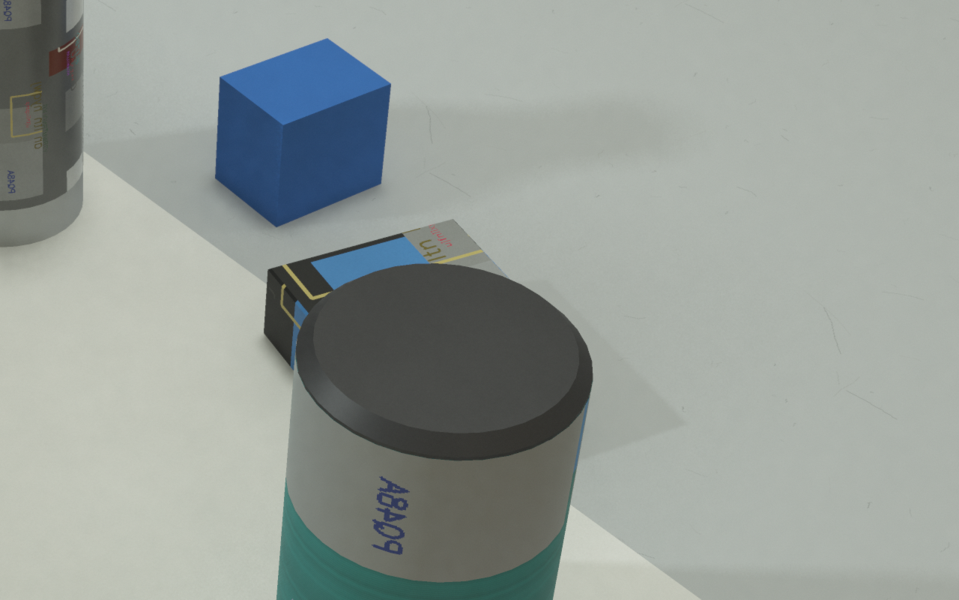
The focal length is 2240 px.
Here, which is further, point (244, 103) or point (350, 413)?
point (244, 103)

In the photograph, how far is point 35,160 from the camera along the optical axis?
28.65 inches

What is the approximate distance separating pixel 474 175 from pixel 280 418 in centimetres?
15.5

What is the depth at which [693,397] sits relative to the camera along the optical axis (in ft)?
2.38

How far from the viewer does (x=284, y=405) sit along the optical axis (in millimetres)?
697

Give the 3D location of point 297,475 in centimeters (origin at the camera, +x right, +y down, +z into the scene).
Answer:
(-4.5, 4.4, 56.0)

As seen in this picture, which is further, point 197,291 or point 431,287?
point 197,291

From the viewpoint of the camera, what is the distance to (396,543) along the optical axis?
0.55 m

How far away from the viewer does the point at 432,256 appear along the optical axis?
0.72 m

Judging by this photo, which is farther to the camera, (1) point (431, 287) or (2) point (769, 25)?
(2) point (769, 25)

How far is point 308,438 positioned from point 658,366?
0.21 metres

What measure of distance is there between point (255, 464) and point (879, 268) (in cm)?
24.7

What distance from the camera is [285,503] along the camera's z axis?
0.58 m

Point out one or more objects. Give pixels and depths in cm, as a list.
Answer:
- block (301, 131): 75.4 cm

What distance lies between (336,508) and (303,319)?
15.2 cm

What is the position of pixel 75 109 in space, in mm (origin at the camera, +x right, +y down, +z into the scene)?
(-132, -62, 733)

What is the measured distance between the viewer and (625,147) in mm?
835

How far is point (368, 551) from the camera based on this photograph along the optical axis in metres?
0.55
